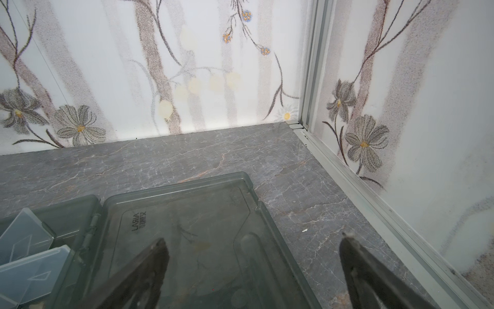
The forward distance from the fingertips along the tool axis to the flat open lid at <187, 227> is 10 cm.
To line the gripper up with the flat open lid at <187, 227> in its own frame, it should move 9 cm left and 11 cm down.
